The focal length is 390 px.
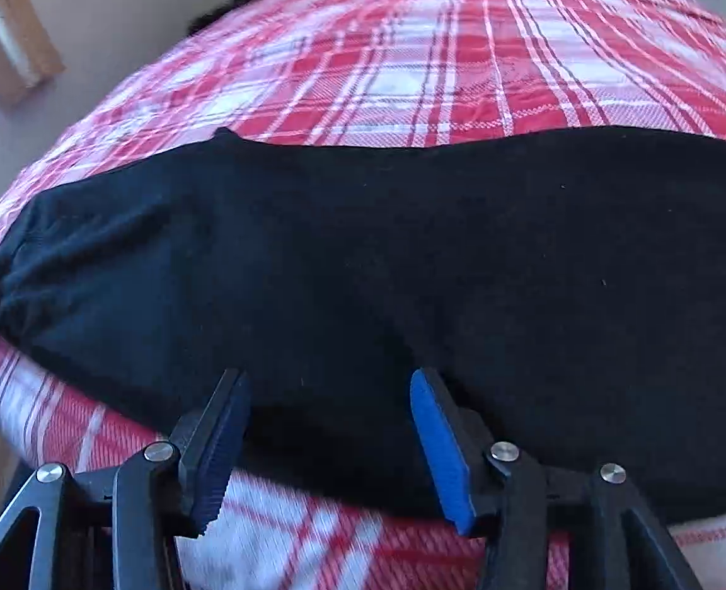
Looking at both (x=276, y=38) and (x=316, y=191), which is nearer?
(x=316, y=191)

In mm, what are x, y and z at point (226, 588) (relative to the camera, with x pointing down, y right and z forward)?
(99, -42, 96)

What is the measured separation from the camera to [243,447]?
0.385 feet

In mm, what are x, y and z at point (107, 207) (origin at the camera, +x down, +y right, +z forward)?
(-56, -165, 208)

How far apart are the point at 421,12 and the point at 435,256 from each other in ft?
1.418

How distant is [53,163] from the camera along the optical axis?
374mm

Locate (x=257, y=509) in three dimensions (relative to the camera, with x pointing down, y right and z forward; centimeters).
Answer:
(6.9, -3.2, 10.7)

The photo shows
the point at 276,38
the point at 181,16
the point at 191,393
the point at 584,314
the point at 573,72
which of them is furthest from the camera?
the point at 181,16

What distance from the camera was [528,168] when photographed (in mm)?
148

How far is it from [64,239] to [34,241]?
50mm

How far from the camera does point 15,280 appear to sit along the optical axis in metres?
0.198

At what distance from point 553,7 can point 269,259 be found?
54.5 cm

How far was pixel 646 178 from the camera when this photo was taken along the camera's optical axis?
125 millimetres

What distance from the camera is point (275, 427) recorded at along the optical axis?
0.118m

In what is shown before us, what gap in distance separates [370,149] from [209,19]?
5.576ft

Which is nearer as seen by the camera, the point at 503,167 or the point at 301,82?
the point at 503,167

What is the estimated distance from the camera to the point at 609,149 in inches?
5.34

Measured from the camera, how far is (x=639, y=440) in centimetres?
8.6

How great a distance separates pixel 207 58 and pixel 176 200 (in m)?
0.448

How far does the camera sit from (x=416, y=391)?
108mm

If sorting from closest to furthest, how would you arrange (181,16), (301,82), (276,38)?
(301,82) < (276,38) < (181,16)

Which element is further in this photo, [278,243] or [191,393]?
[278,243]

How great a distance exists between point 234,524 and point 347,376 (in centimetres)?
6.3
